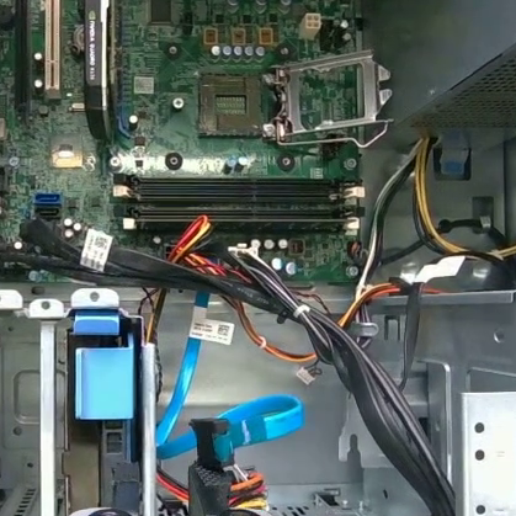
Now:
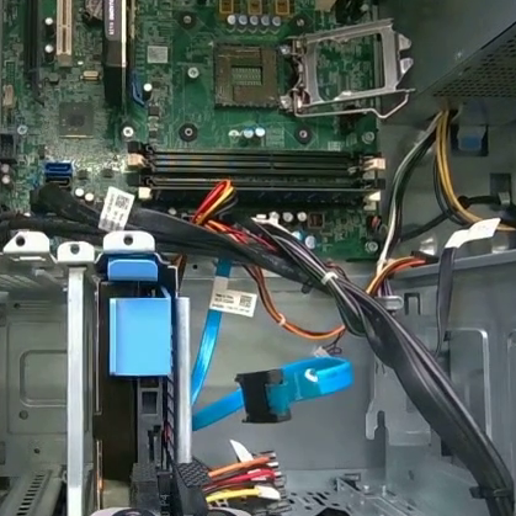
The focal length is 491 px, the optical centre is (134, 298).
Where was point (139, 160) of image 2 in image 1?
[124, 191]
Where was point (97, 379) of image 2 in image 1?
[66, 421]
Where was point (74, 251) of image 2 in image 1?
[45, 307]
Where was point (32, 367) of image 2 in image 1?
[25, 386]
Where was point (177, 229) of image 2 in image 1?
[153, 268]
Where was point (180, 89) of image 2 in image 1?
[165, 118]
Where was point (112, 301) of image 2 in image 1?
[78, 351]
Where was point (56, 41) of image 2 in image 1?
[44, 75]
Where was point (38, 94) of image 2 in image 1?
[29, 127]
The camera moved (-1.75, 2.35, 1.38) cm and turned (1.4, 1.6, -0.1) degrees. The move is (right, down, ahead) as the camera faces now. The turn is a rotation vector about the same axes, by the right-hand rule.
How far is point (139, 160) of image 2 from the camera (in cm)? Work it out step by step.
Match in image 1: (124, 191)
Lens distortion: small
Corrected for the turn = (124, 191) rotated by (-1.4, -1.6, 0.1) degrees = (111, 203)
Disparity in y = 203 - 160 = 43 px
Pixels from centre = 203 - 298 = -95 px
Depth = (focal length * move down - pixels from centre * move ahead) / disparity = (491 * 2.35 - (-95) * 1.38) / 43 = (1153.85 - (-131.1)) / 43 = 1284.95 / 43 = 29.9 cm
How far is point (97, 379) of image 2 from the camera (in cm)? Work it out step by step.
Match in image 1: (66, 421)
Lens distortion: small
Corrected for the turn = (66, 421) rotated by (-1.4, -1.6, 0.1) degrees = (51, 434)
Disparity in y = 434 - 379 = 55 px
Pixels from centre = 434 - 298 = 136 px
Depth = (focal length * move down - pixels from centre * move ahead) / disparity = (491 * 2.35 - 136 * 1.38) / 55 = (1153.85 - 187.68) / 55 = 966.17 / 55 = 17.6 cm
